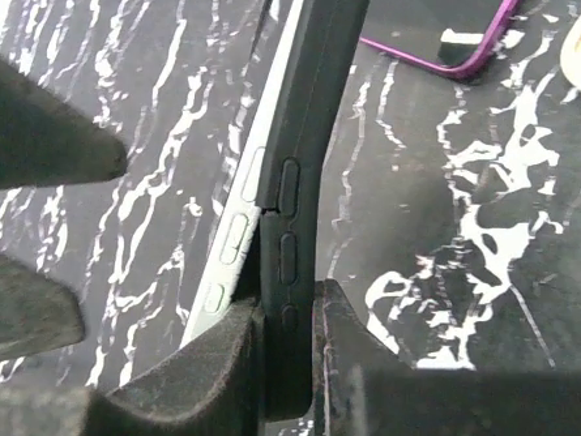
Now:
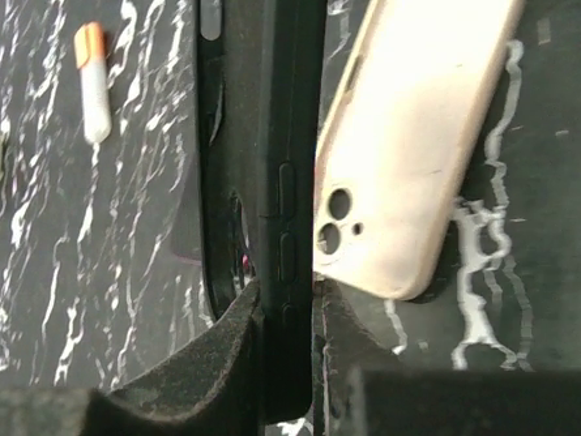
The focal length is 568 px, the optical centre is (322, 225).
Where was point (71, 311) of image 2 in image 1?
[193, 80]
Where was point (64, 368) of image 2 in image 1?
[175, 146]
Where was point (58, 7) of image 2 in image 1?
out of view
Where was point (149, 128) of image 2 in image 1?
out of view
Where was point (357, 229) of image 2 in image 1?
out of view
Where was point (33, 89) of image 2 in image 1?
out of view
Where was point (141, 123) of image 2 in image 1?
out of view
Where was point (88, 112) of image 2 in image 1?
out of view
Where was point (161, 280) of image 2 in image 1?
hidden
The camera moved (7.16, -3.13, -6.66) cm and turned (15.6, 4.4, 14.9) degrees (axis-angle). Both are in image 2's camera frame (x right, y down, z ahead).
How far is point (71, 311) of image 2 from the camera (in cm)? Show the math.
Same point in image 1: (193, 80)
Lens distortion: small
Without the rotation = (193, 80) rotated by (-15.6, -4.4, -14.9) degrees = (137, 278)
Disparity in x = 137 - 71 = 66 px
Pixels from centre = 137 - 322 = -185 px
Depth = (focal length * move right - pixels from centre * move ahead) / disparity = (568 * 7.16 - (-185) * (-6.66)) / 66 = (4066.88 - 1232.1) / 66 = 2834.78 / 66 = 43.0 cm
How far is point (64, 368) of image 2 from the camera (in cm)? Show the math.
Same point in image 1: (175, 146)
Lens distortion: small
Without the rotation = (175, 146) rotated by (-15.6, -4.4, -14.9) degrees = (131, 348)
Disparity in x = 131 - 64 = 67 px
Pixels from centre = 131 - 322 = -191 px
Depth = (focal length * move right - pixels from centre * move ahead) / disparity = (568 * 7.16 - (-191) * (-6.66)) / 67 = (4066.88 - 1272.06) / 67 = 2794.82 / 67 = 41.7 cm
